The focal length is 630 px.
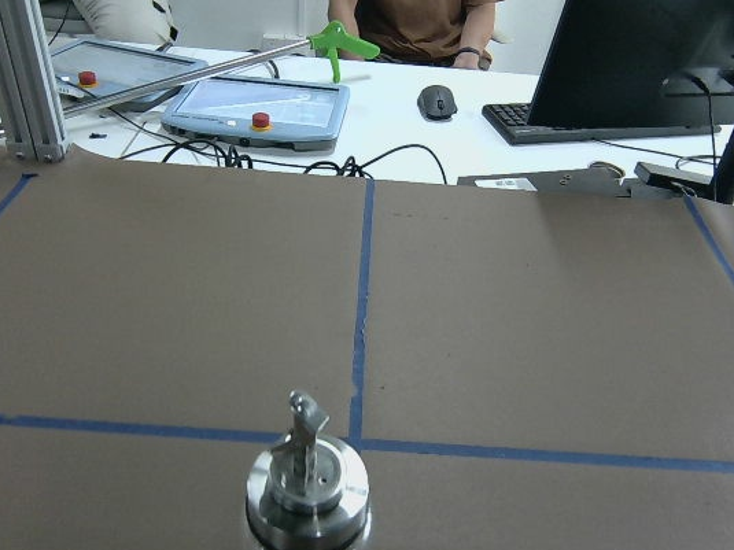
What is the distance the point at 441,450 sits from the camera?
1.600 ft

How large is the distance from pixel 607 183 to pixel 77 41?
106.6 cm

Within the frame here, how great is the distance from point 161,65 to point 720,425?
3.663 feet

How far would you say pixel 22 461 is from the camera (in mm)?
452

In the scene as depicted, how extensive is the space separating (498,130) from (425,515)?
2.849 ft

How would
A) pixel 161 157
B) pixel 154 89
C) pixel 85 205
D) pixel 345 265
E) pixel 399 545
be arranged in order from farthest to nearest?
pixel 154 89, pixel 161 157, pixel 85 205, pixel 345 265, pixel 399 545

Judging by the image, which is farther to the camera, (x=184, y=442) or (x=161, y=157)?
(x=161, y=157)

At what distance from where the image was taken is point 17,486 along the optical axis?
1.432 ft

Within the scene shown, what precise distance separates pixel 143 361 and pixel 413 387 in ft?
0.75

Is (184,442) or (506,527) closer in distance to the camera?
(506,527)

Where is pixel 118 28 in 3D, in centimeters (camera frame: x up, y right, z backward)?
(54.8, -55.1, -140.1)

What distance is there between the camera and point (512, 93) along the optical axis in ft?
4.33

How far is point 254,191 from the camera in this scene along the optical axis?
756 millimetres

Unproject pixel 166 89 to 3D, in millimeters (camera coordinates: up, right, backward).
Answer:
(328, -355, -1120)

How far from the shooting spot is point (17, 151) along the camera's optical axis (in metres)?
0.75

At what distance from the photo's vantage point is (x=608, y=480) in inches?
18.85

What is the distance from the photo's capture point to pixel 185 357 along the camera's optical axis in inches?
21.33

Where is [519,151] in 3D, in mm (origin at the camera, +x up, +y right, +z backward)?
(217, 267, -1115)

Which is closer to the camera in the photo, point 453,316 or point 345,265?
point 453,316

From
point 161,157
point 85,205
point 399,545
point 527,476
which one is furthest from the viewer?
point 161,157

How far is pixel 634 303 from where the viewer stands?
0.65m

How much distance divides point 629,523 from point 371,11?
1539mm

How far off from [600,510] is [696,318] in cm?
27.0
